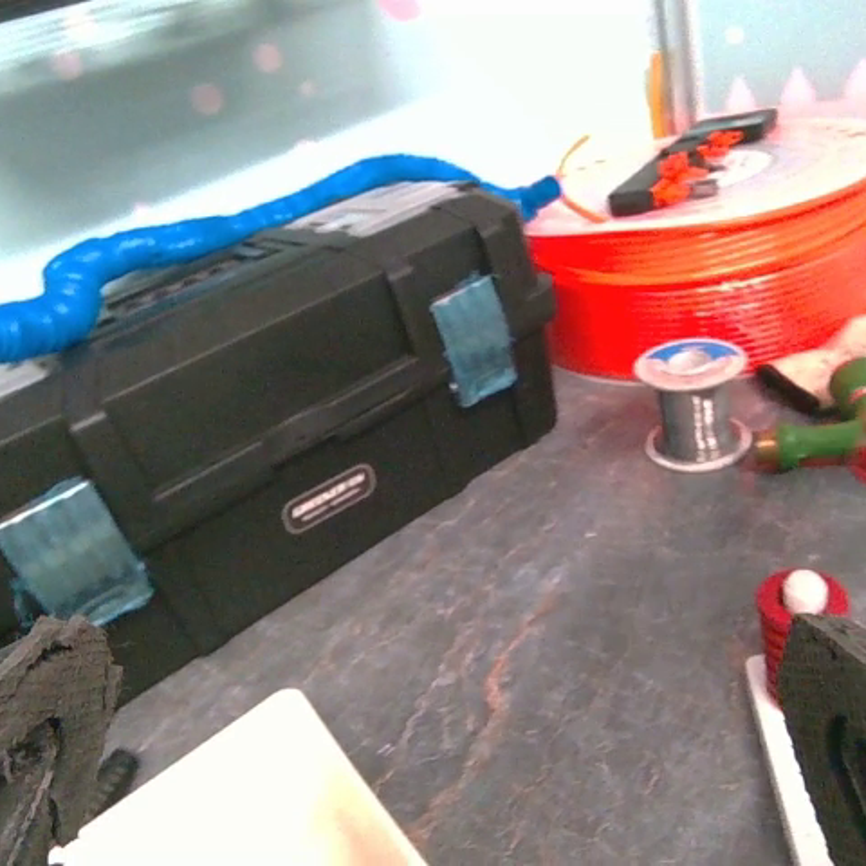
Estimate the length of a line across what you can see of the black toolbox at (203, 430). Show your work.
Physical size ≈ 24.5 cm
Edges: (136, 278), (280, 603)
Size in pixels = √((280 - 136)² + (603 - 278)²) = 355 px
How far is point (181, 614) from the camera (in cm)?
39.6
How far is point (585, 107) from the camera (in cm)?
75.2
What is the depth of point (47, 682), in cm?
8.2
